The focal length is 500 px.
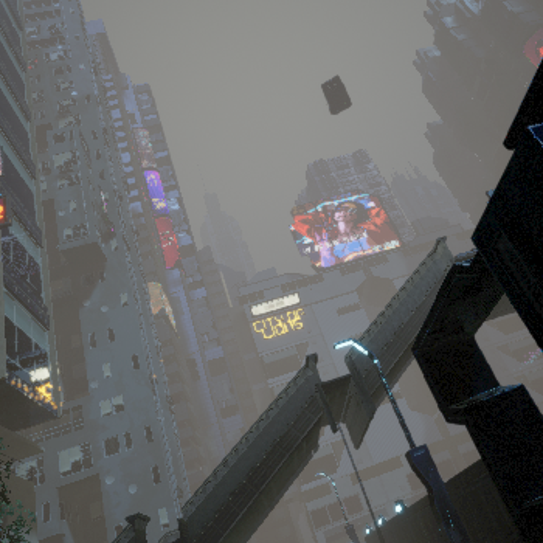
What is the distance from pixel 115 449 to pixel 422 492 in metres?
54.8

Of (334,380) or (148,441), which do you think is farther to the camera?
(148,441)

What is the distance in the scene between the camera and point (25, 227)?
3075 cm

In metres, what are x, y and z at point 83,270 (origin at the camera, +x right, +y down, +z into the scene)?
(-16.44, 0.03, 45.49)

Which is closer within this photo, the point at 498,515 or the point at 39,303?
the point at 498,515

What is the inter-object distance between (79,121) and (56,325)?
23.2m

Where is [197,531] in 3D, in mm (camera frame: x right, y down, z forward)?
(-2148, 7845, 14998)

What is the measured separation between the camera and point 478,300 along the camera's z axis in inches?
289

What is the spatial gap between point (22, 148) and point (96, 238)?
10873 mm

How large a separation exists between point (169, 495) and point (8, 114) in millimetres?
28038

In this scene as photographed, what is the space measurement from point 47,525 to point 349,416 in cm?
2618

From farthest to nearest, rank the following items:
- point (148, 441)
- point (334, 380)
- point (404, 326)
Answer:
point (148, 441)
point (404, 326)
point (334, 380)

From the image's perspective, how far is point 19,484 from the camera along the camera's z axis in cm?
2644

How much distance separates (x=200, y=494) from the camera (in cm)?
1547

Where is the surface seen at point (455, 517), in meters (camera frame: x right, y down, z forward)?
(4.98, 6.63, 12.84)

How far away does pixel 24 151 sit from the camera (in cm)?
3479

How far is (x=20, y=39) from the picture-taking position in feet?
145

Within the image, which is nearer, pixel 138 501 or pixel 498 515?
pixel 498 515

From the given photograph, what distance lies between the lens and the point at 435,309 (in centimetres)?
753

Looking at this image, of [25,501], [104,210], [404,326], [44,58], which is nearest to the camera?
[404,326]

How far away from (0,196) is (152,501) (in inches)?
872

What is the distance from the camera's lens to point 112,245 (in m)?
46.9

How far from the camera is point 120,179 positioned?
5932cm
